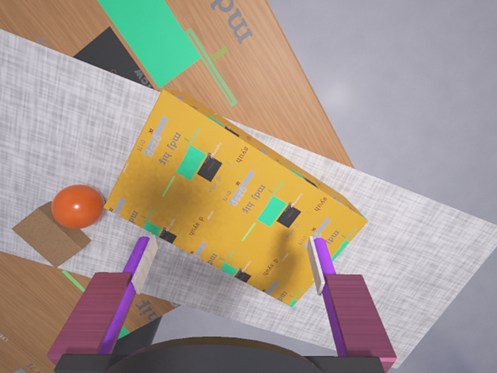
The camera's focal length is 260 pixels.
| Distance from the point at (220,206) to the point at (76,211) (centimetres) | 13.2cm |
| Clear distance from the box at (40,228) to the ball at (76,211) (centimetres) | 1.5cm |
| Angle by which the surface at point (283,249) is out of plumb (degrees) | 90° |
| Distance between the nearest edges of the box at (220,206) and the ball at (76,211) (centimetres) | 2.6cm |
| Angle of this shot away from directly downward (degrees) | 19° |
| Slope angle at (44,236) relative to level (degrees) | 0° |
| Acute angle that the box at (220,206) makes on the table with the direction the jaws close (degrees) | 32° |
